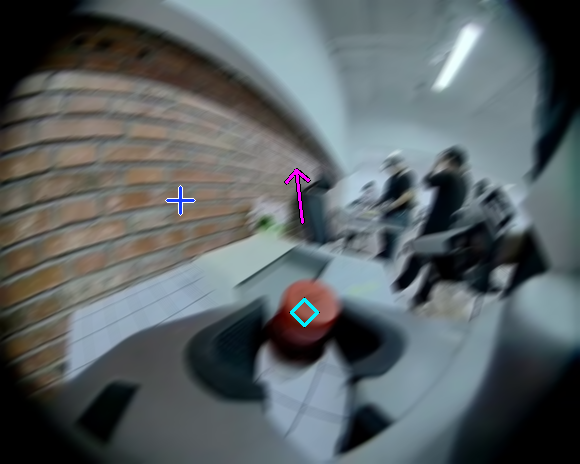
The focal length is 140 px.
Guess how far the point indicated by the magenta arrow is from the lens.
96.0 centimetres
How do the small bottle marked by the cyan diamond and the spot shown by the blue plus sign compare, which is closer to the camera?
the small bottle marked by the cyan diamond
